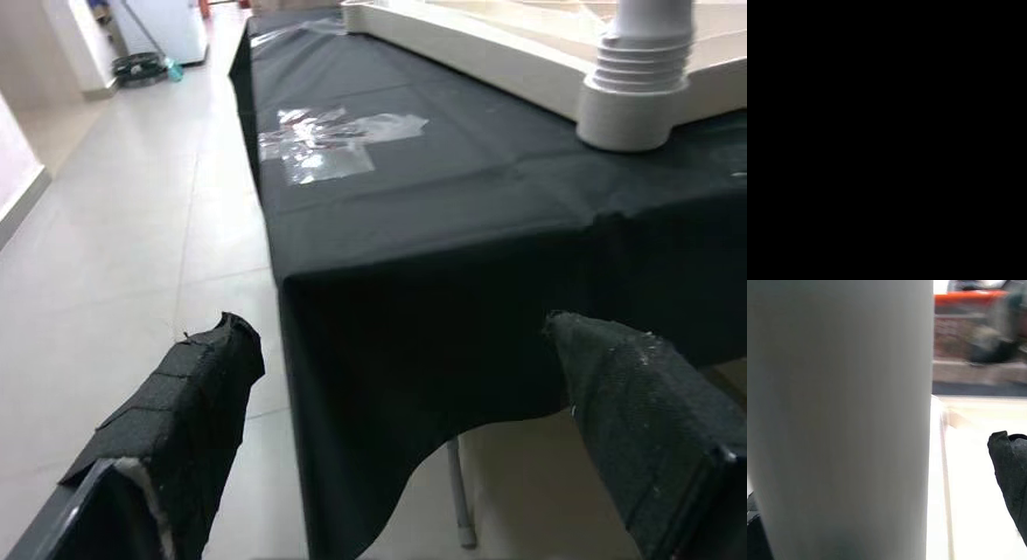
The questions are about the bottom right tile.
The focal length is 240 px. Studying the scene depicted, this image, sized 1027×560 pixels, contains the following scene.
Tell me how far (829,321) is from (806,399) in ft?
0.043

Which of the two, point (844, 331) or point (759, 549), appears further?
point (759, 549)

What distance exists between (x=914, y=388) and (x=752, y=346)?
0.030 meters

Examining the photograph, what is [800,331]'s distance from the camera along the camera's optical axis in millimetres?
37

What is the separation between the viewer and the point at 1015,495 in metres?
0.077

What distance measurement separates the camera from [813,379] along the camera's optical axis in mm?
39

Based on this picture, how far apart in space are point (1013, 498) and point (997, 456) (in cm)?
1.7

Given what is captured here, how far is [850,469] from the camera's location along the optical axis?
0.147 feet

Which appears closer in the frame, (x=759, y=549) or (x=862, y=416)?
(x=862, y=416)

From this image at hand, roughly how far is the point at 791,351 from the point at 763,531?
5.2cm

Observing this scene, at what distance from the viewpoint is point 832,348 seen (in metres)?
0.038

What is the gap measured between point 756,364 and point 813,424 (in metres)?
0.014

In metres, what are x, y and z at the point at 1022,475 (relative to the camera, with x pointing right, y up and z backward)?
(0.043, -0.018, -0.074)

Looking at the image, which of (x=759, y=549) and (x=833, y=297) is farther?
(x=759, y=549)

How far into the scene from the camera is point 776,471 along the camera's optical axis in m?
0.047

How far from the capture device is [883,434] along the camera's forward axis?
1.80 inches

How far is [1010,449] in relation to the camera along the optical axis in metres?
0.083

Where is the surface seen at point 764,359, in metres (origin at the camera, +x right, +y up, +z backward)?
(-0.020, 0.010, -0.039)

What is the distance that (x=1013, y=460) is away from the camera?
80mm

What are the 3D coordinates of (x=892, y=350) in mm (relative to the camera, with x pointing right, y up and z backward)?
(1, 13, -43)

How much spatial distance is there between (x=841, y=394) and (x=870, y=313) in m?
0.014
